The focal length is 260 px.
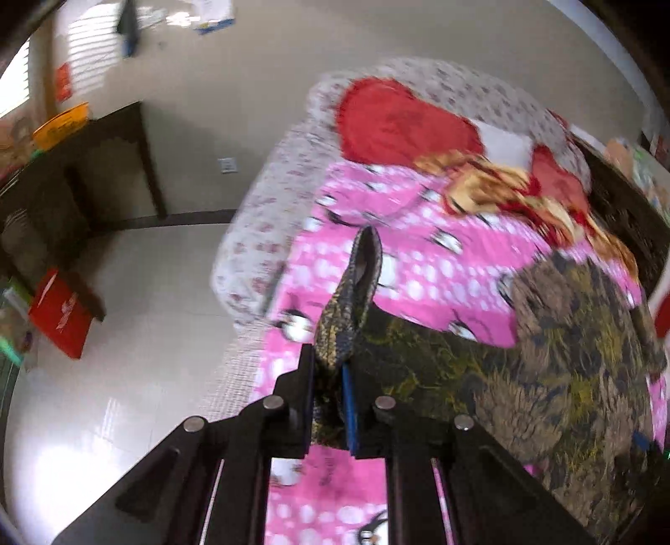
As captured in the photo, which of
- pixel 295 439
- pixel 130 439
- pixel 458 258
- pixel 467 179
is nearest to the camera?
pixel 295 439

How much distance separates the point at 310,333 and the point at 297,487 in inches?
6.10

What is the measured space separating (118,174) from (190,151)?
1.782 ft

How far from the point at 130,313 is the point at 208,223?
65.5 cm

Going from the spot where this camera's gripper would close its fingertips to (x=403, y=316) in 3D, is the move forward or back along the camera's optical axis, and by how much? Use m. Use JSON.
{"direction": "forward", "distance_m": 0.132}

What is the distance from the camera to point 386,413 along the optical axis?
71 mm

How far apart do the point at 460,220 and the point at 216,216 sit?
1329 mm

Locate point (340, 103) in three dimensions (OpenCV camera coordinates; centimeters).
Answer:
(5.4, -57.4, 66.0)

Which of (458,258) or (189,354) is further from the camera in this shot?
(189,354)

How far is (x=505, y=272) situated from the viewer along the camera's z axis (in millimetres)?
281

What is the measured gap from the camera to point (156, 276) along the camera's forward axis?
41.31 inches

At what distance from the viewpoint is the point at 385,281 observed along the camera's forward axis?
0.287m

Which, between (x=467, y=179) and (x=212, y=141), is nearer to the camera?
(x=467, y=179)

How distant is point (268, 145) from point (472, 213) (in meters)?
1.082

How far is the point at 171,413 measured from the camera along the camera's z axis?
0.676m

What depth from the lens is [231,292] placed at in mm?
392

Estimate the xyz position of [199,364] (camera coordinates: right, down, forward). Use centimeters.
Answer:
(-43.7, 27.7, 79.9)

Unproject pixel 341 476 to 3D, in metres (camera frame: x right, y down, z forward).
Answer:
(0.014, 0.152, 0.164)

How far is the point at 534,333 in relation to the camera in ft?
0.758

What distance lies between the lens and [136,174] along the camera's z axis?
3.664 feet

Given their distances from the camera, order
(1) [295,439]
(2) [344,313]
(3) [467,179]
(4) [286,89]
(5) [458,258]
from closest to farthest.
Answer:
(1) [295,439], (2) [344,313], (5) [458,258], (3) [467,179], (4) [286,89]

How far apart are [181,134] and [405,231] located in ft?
4.330

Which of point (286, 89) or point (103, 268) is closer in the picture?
point (286, 89)

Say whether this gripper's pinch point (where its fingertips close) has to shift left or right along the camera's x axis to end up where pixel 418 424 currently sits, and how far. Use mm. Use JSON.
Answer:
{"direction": "right", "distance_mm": 29}

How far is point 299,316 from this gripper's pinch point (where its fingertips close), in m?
0.152

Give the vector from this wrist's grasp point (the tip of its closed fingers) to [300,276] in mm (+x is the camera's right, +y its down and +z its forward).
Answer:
(-27, -46, 168)

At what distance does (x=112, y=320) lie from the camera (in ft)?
2.857
